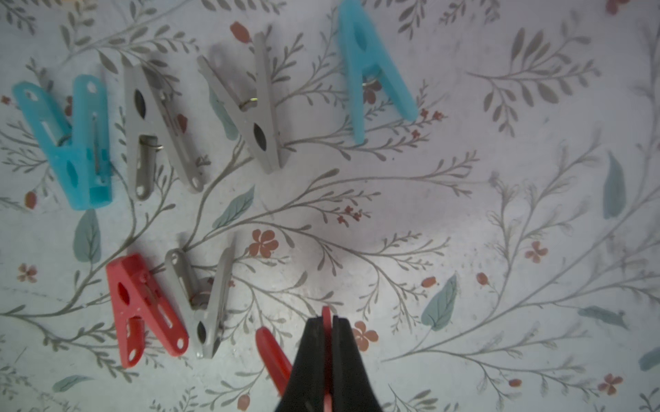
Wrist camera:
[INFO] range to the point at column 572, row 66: 116mm
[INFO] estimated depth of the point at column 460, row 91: 116mm
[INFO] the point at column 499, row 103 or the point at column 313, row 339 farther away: The point at column 499, row 103
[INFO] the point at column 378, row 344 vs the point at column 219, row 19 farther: The point at column 378, row 344
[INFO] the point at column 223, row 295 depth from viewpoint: 121mm
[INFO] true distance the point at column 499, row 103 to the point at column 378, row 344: 139mm
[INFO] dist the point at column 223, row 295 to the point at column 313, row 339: 64mm
